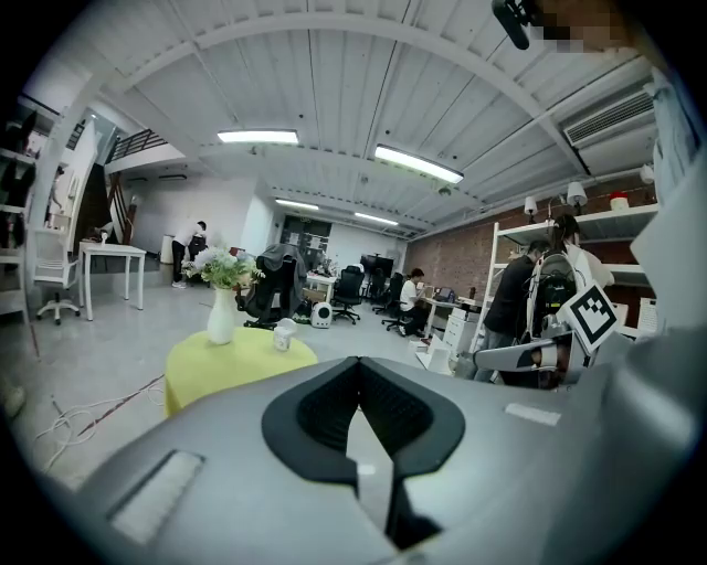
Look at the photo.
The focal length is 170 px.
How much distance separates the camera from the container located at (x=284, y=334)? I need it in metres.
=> 0.56m.
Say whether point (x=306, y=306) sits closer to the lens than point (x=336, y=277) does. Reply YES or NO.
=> YES.
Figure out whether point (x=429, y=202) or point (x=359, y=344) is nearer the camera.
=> Point (x=359, y=344).
